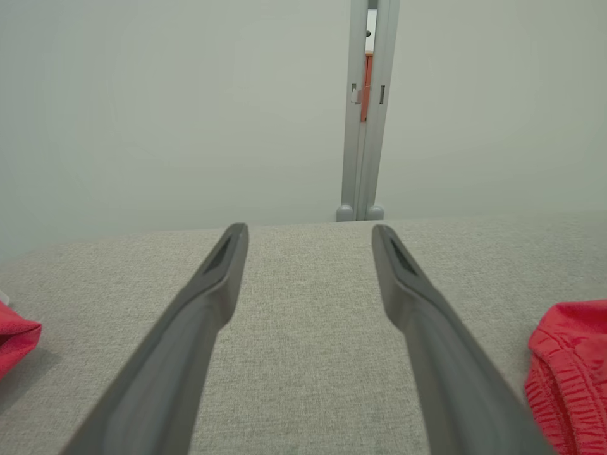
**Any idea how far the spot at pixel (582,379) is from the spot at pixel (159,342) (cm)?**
approximately 19.9 cm

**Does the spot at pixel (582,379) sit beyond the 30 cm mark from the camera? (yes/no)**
no

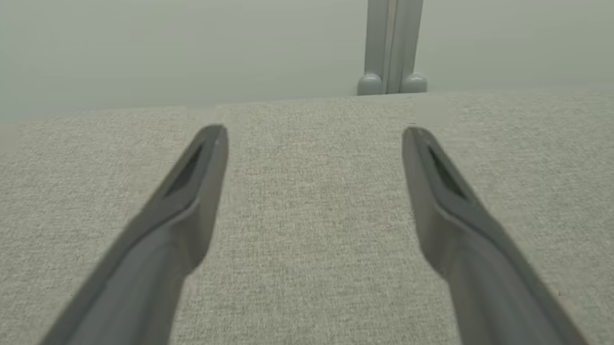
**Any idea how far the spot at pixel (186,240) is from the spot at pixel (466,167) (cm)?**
approximately 23.0 cm

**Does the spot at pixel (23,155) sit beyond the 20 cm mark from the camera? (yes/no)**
yes

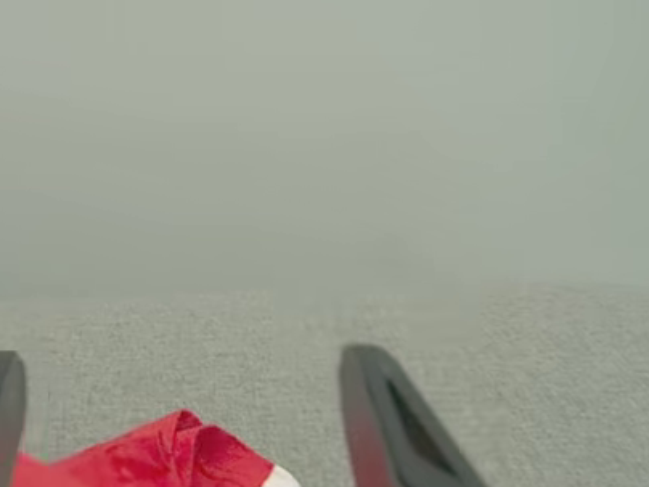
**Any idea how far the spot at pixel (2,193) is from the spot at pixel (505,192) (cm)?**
approximately 43.5 cm

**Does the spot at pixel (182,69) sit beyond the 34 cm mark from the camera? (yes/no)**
yes

